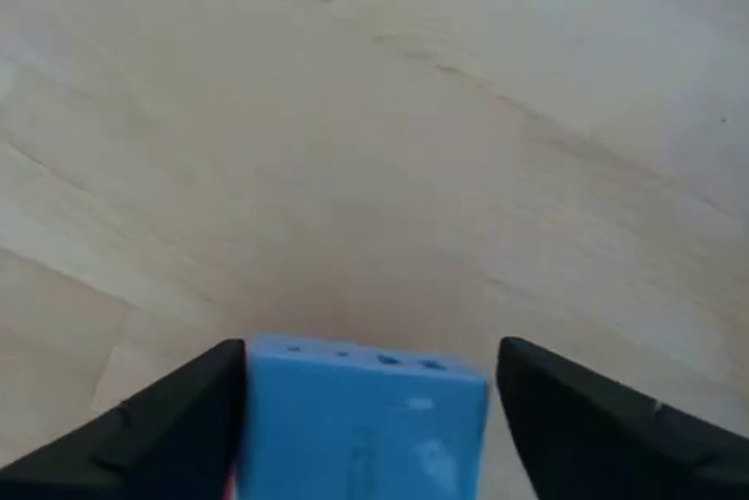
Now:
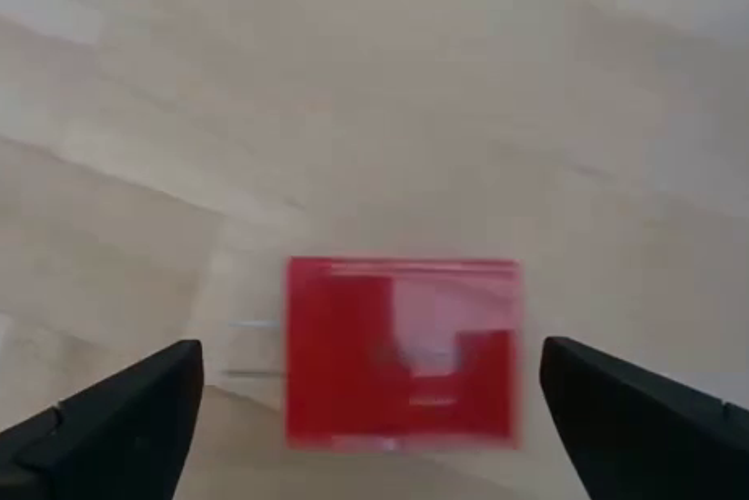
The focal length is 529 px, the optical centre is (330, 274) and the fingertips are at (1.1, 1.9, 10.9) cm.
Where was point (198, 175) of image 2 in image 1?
[105, 260]
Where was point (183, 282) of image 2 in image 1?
[84, 372]
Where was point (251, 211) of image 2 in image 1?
[160, 301]
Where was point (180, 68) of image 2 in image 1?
[94, 140]
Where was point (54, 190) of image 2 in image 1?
out of view
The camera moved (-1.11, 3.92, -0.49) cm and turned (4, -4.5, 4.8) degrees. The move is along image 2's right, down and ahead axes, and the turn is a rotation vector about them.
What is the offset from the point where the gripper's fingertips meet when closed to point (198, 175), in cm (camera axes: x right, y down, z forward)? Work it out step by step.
Match in image 1: (105, 260)
Lens distortion: small
Corrected for the turn = (105, 260) rotated by (-4, 4.5, -4.8) degrees = (153, 313)
Shift in y = 313 - 175 = 138 px
Pixels from centre = 313 - 274 = 39 px
Depth = (focal length * move down - pixels from centre * move ahead) / shift = (529 * 3.92 - 39 * (-0.49)) / 138 = (2073.68 - (-19.11)) / 138 = 2092.79 / 138 = 15.2 cm
Right of the camera = (x - centre x) * depth / focal length = (198 - 330) * 15.2 / 529 = -3.8 cm
Down from the camera = (y - centre y) * depth / focal length = (175 - 274) * 15.2 / 529 = -2.8 cm
From the fingertips = (right, down, depth) - fingertips = (-3.8, -2.8, 15.2) - (1.1, 1.9, 10.9) = (-4.9, -4.7, 4.3) cm
Would the fingertips close on that exact spot? no
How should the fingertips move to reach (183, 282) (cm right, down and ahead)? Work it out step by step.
Match in image 1: (84, 372)
Lens distortion: small
Corrected for the turn = (84, 372) rotated by (-4, 4.5, -4.8) degrees = (140, 425)
Shift in y = 425 - 282 = 143 px
Pixels from centre = 425 - 274 = 151 px
Depth = (focal length * move down - pixels from centre * move ahead) / shift = (529 * 3.92 - 151 * (-0.49)) / 143 = (2073.68 - (-73.99)) / 143 = 2147.67 / 143 = 15.0 cm
Right of the camera = (x - centre x) * depth / focal length = (183 - 330) * 15.0 / 529 = -4.2 cm
Down from the camera = (y - centre y) * depth / focal length = (282 - 274) * 15.0 / 529 = 0.2 cm
From the fingertips = (right, down, depth) - fingertips = (-4.2, 0.2, 15.0) - (1.1, 1.9, 10.9) = (-5.3, -1.7, 4.1) cm
Would the fingertips close on that exact spot? no
